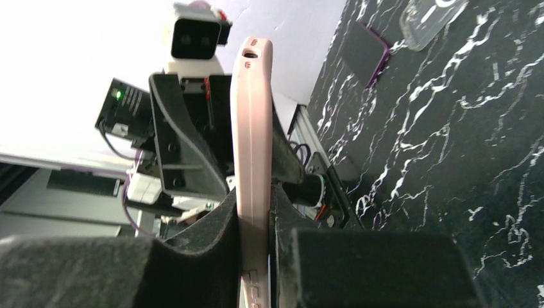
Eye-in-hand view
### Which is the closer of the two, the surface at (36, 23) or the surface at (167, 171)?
the surface at (167, 171)

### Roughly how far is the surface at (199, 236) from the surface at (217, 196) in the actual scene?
~11.9 centimetres

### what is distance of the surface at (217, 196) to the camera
~19.4 centimetres

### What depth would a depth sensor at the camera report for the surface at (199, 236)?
~7.7 centimetres

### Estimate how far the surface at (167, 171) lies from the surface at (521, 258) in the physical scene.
~27.8 centimetres

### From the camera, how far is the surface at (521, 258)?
~20.1 centimetres

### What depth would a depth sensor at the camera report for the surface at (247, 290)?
~11.1 centimetres

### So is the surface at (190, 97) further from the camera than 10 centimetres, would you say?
yes

